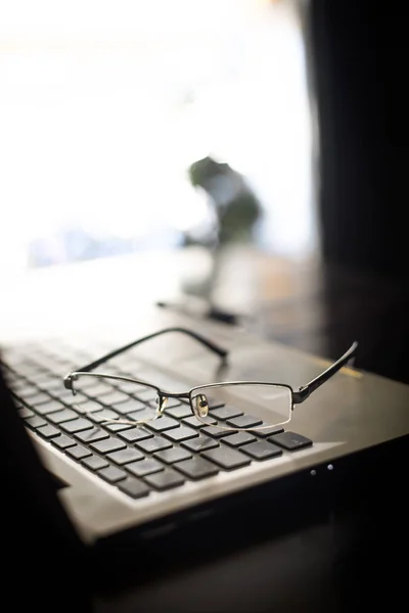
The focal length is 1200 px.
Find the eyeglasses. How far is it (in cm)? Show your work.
Pixel: (203, 395)
Edges: (64, 385), (349, 361)
Size in pixels = sqrt((349 - 64)^2 + (385 - 361)^2) = 286 px
Actual size ≈ 14.2 cm
Distance = focal length * actual size / size in pixels = 1200 * 14.2 / 286 = 59.6 cm
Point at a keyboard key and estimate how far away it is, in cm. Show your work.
Pixel: (227, 458)
Edges: (202, 453), (250, 462)
Size in pixels = sqrt((250 - 202)^2 + (462 - 453)^2) = 49 px
Actual size ≈ 2.1 cm
Distance = focal length * actual size / size in pixels = 1200 * 2.1 / 49 = 51.4 cm
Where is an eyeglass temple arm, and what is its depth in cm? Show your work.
Pixel: (149, 337)
Edges: (77, 369), (225, 349)
Size in pixels = sqrt((225 - 77)^2 + (369 - 349)^2) = 149 px
Actual size ≈ 8.9 cm
Distance = focal length * actual size / size in pixels = 1200 * 8.9 / 149 = 71.7 cm
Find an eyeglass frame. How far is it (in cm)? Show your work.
Pixel: (188, 394)
Edges: (63, 378), (350, 362)
Size in pixels = sqrt((350 - 63)^2 + (378 - 362)^2) = 287 px
Actual size ≈ 14.5 cm
Distance = focal length * actual size / size in pixels = 1200 * 14.5 / 287 = 60.6 cm
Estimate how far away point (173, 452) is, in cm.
53.7
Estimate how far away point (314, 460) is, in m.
0.53
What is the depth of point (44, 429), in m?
0.57
